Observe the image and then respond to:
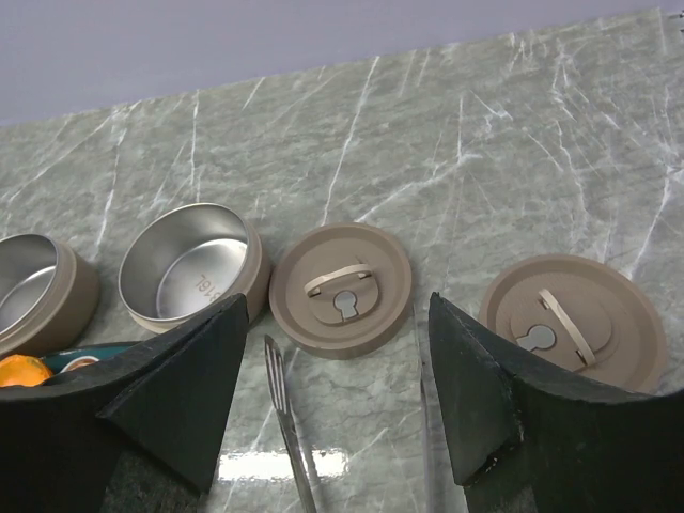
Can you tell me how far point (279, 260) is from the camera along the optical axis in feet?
1.178

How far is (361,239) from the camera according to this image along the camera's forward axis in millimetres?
360

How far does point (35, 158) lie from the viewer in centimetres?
54.1

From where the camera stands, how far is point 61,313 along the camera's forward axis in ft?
1.136

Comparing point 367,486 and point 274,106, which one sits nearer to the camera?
point 367,486

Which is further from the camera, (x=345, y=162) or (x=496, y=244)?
(x=345, y=162)

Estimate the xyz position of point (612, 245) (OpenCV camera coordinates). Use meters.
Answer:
(0.207, -0.007, 0.328)

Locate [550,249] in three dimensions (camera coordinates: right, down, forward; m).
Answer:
(0.161, -0.004, 0.335)

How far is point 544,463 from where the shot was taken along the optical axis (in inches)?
2.34

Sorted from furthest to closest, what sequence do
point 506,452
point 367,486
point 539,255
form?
point 539,255
point 367,486
point 506,452

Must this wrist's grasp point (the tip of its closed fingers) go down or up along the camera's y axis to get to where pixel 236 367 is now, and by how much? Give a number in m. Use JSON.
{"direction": "down", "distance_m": 0.019}

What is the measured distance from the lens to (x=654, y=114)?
39.1cm

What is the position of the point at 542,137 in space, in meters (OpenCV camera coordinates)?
(0.185, -0.112, 0.401)

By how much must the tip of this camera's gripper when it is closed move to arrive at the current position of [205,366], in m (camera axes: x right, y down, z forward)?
(-0.033, 0.011, -0.039)

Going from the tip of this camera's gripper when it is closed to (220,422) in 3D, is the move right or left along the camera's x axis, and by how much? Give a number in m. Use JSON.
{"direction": "left", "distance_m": 0.033}

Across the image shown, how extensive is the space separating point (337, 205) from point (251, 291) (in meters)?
0.126

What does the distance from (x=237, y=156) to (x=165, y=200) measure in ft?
0.300

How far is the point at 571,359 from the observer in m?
0.272

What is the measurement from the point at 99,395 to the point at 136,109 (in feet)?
1.949

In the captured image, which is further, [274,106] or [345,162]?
[274,106]

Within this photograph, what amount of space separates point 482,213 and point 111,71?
504 millimetres

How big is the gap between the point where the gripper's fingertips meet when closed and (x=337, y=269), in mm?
195

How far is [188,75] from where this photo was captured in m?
0.547

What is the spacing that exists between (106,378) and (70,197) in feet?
1.652

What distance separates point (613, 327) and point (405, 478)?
171 millimetres

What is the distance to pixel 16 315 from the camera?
0.388m

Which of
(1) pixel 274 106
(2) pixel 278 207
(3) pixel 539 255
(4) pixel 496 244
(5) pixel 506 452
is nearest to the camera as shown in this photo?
(5) pixel 506 452
